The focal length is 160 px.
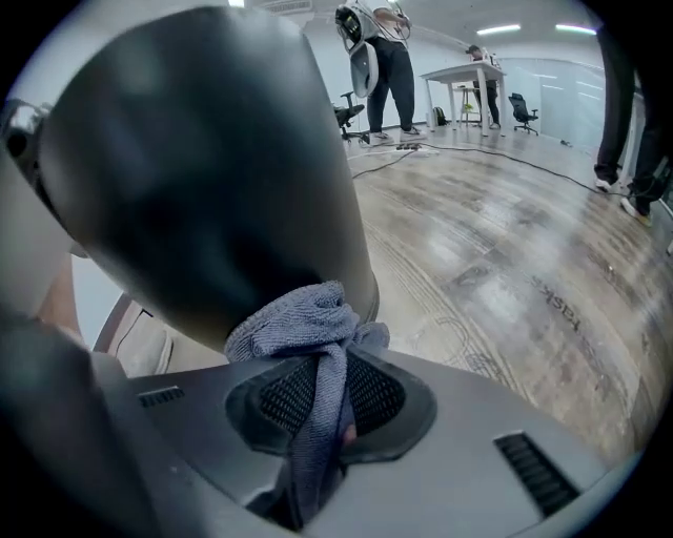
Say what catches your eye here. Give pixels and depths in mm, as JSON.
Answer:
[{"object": "grey cloth", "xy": [306, 327], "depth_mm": 96}]

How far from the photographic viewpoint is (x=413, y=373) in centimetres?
6.4

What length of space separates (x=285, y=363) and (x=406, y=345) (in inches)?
5.14

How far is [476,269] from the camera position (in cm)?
18.1

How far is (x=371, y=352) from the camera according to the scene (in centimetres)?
9.3

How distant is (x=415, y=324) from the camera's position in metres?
0.17

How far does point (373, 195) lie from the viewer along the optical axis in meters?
0.43

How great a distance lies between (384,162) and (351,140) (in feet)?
5.74

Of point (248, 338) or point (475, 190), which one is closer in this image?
point (248, 338)

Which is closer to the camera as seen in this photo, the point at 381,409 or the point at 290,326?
the point at 381,409

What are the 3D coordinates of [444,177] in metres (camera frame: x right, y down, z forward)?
(0.354, -0.295, 0.413)

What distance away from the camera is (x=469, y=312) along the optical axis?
0.489ft

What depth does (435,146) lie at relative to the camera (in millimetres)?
750

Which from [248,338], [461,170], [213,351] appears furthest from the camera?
[461,170]

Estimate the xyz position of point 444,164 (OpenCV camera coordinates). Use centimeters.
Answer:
(44.0, -41.6, 49.7)

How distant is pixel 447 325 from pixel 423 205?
285mm

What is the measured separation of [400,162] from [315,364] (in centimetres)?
83.3

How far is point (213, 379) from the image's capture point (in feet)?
0.17
